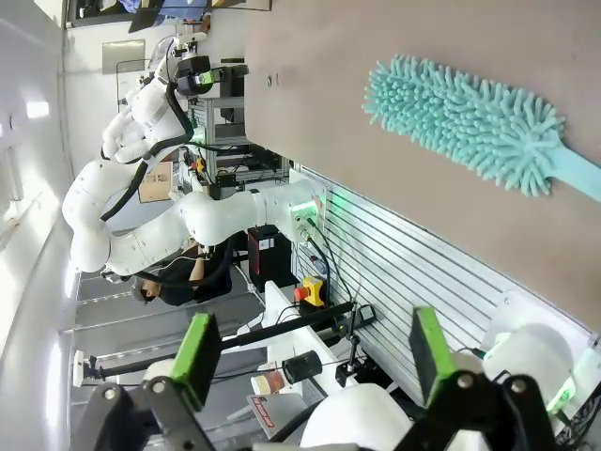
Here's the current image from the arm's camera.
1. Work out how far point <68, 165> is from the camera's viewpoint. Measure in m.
4.85
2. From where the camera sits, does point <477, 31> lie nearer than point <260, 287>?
Yes
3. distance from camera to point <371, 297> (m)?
0.87
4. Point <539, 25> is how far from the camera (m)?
0.25
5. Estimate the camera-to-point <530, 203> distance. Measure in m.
0.32
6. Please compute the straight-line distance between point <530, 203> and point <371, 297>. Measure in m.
0.59
